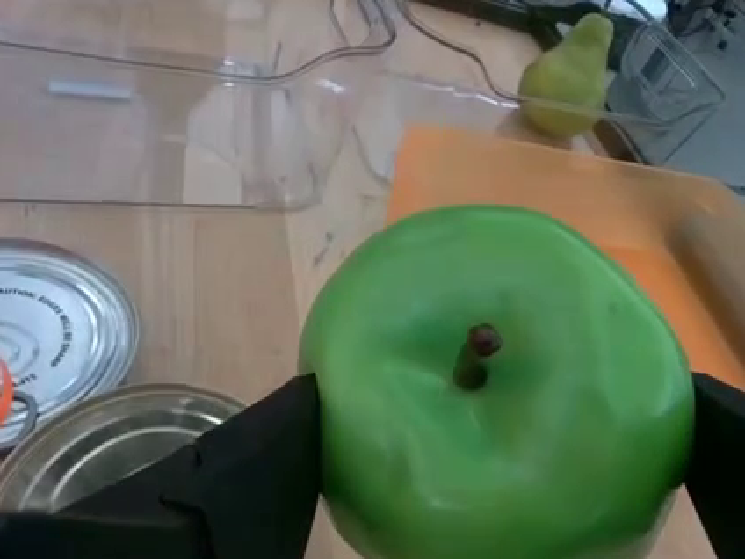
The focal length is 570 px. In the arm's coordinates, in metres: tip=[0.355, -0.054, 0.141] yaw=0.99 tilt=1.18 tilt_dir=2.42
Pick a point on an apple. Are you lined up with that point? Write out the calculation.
Apple: at (491, 401)
Where the gripper would land if lowered vertically: (497, 395)
Offset right in the picture ≈ -0.008 m
Offset up in the picture ≈ -0.014 m
Picture right, in the arm's axes = (cos(yaw), sin(yaw)) = (cos(0.99), sin(0.99)) = (0.549, 0.836)
Picture up, in the arm's axes = (-sin(yaw), cos(yaw)) = (-0.836, 0.549)
Move = offset right × picture right + offset up × picture up = -0.008 × (0.549, 0.836) + (-0.014) × (-0.836, 0.549) = (0.007, -0.014) m
Goal = tip + move = (0.355, -0.054) + (0.007, -0.014) = (0.362, -0.068) m
Distance to move = √(0.007² + (-0.014)²) = 0.016 m
Lined up (within 0.02 m)? 0.016 < 0.02, so yes
